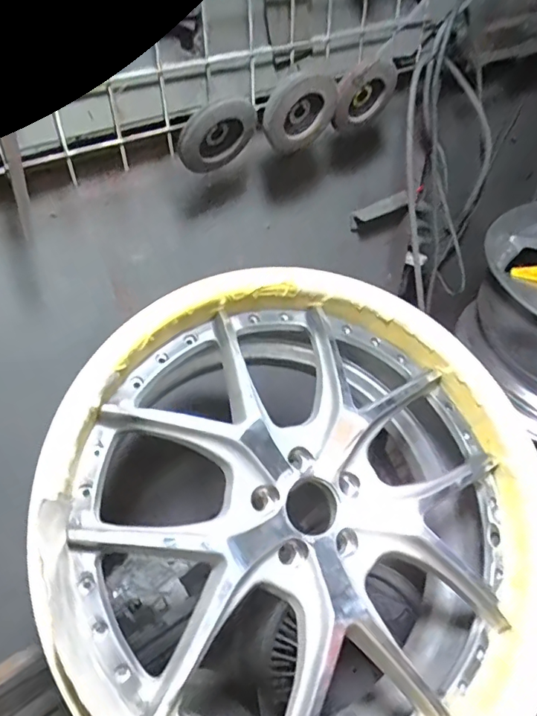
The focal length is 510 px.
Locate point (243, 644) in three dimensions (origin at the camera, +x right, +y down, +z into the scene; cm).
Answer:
(-4.7, 54.5, 97.0)

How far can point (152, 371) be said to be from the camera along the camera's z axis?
545 millimetres

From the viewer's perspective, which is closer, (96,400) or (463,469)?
(96,400)

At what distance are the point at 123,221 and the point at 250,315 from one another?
195mm

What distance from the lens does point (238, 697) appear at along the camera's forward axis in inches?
35.09

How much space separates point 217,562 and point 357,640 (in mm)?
146

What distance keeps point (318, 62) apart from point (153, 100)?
20.0 cm

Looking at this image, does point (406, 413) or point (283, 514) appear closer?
point (283, 514)

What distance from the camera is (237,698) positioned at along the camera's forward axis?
891 mm

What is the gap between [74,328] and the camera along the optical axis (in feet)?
2.164

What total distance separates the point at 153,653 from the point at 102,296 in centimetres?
43.5

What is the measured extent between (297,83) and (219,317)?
270mm

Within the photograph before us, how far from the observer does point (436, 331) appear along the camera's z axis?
0.594 m

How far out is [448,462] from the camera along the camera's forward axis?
0.662 meters

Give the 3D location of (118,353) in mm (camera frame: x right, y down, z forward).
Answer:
(-147, -5, 499)

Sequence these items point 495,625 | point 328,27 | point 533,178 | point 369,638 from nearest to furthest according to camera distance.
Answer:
point 369,638, point 495,625, point 328,27, point 533,178

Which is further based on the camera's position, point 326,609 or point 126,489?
point 126,489

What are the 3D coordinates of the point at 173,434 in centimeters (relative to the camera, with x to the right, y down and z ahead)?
(-9.3, 7.5, 49.8)

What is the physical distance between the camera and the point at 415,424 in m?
0.682

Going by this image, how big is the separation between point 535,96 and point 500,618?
0.899 metres

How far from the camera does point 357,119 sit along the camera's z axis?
0.659 metres

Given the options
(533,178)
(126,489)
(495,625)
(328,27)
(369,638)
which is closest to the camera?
(369,638)

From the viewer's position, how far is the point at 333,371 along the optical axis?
0.556 meters
